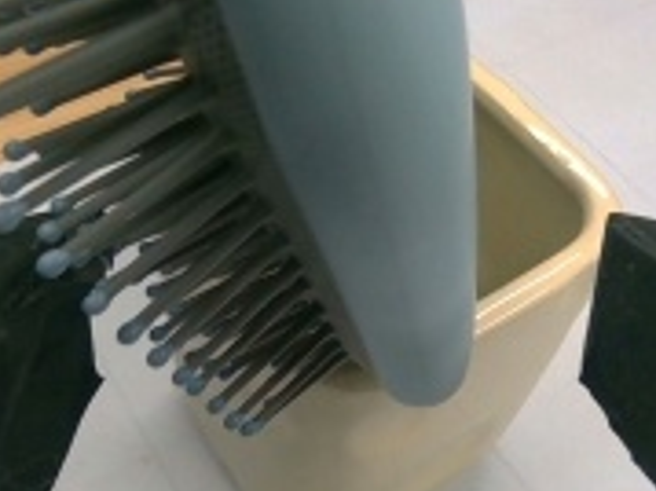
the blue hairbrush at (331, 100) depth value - 0.06 m
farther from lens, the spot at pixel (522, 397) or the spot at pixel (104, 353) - the spot at pixel (104, 353)
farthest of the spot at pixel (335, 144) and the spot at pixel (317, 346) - the spot at pixel (317, 346)
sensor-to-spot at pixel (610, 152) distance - 0.33 m
